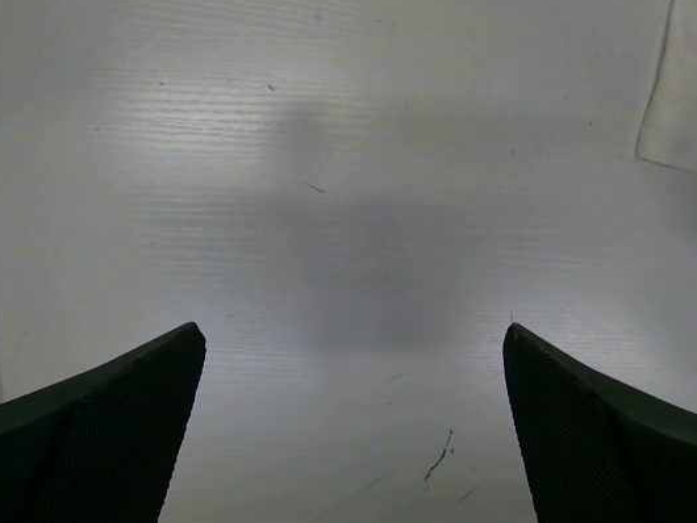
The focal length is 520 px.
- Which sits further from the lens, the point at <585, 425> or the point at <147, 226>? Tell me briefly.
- I think the point at <147, 226>.
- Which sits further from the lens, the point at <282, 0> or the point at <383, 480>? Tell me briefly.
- I think the point at <383, 480>.
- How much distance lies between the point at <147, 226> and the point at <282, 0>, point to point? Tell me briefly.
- Approximately 0.140m.
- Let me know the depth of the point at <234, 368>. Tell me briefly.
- The point at <234, 368> sits about 0.313m away.
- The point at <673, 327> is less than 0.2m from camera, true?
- No.
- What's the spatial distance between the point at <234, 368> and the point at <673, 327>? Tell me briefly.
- They're about 0.289m apart.
